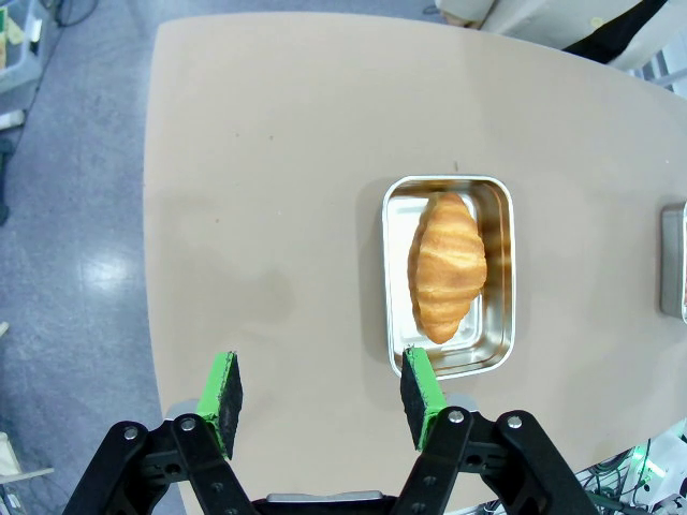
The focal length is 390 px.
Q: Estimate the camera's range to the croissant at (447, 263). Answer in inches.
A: 13.6
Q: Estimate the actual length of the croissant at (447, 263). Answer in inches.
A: 5.4
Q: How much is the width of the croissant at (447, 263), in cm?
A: 7.6
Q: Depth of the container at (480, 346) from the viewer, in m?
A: 0.390
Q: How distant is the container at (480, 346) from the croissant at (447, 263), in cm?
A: 11.1
